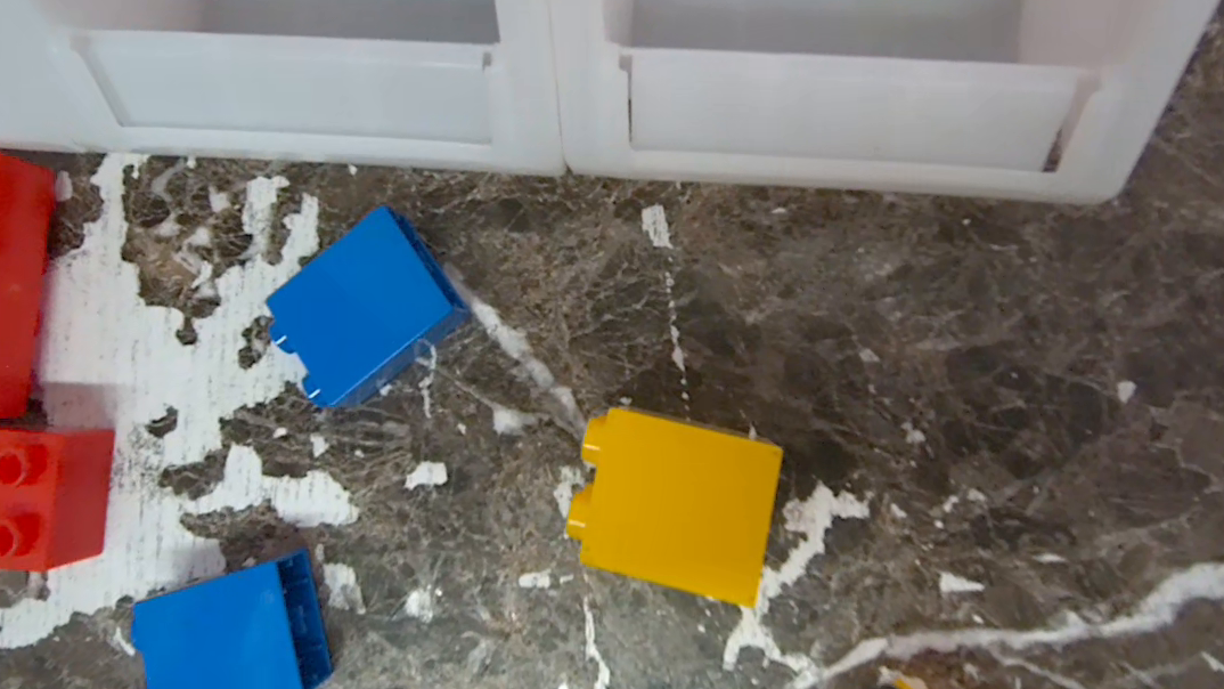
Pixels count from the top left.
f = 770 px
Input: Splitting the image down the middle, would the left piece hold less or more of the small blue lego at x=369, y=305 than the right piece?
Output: more
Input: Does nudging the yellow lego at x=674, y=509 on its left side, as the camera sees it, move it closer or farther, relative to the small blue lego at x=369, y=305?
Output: farther
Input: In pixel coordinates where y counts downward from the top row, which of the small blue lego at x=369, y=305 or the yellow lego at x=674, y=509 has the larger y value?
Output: the yellow lego
